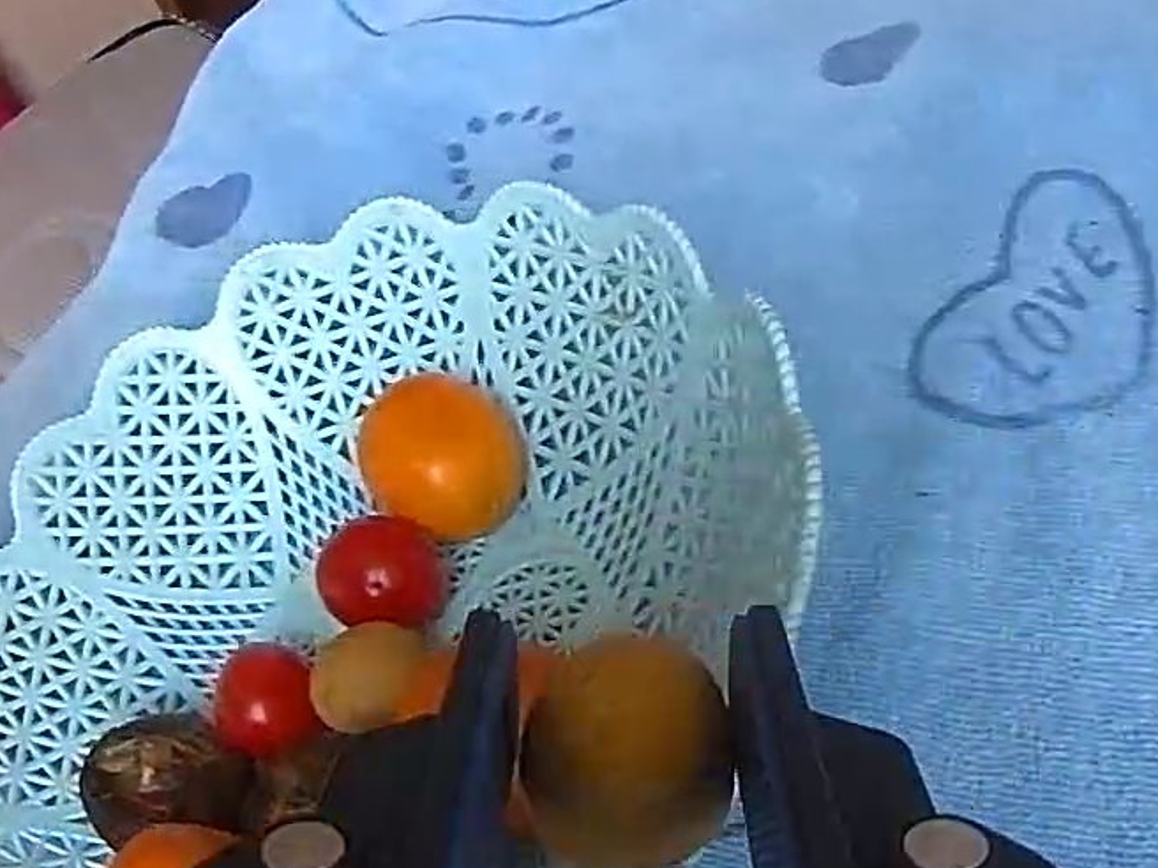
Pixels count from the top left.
Going by the photo, to move the lattice basket at (175, 510) to where the orange at (440, 454) is, would you go right or left? -> right
Considering only width, is the orange at (440, 454) too wide to pass between fingers opened to 2.4 cm? -> yes
To put the lattice basket at (175, 510) where the tomato at (382, 574) is, should it go right or left in the photo? -> right
